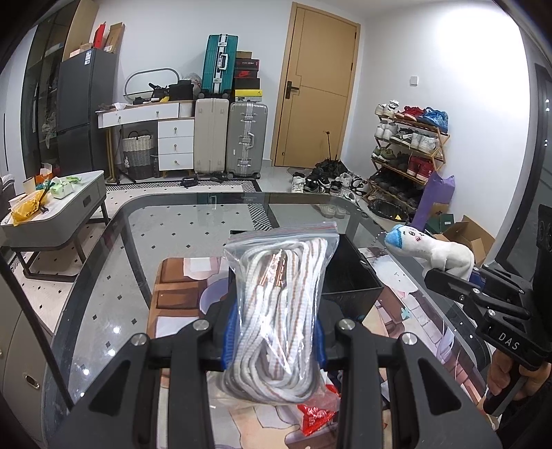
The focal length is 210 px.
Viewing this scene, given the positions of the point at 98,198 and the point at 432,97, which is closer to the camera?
the point at 98,198

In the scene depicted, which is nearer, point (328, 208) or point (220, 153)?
point (328, 208)

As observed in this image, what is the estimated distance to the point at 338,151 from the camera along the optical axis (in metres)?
2.569

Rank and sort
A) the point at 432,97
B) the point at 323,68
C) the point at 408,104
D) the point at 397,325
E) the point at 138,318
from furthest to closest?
the point at 323,68 > the point at 408,104 > the point at 432,97 > the point at 397,325 > the point at 138,318

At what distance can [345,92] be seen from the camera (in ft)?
7.027

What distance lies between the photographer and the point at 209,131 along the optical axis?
5.466 ft

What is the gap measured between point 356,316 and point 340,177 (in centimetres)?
211.6

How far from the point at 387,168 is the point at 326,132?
107.7 cm

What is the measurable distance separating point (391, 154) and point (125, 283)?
1961 millimetres

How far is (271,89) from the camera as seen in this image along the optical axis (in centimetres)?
197.8

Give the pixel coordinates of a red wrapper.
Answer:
[316,414]

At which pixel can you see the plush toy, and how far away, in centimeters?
(438, 252), 13.5 centimeters

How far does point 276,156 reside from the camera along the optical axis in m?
2.442

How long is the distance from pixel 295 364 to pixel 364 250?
0.386m

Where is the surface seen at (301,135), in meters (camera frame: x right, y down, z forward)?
(0.311, -1.121, 2.358)

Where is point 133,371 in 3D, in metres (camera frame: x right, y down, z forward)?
(-0.047, 0.047, 0.047)

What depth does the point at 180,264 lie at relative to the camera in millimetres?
313

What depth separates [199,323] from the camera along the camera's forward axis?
7.7 cm

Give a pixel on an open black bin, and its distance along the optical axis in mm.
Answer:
[348,273], 288 mm

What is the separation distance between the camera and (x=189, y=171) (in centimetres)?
186.5
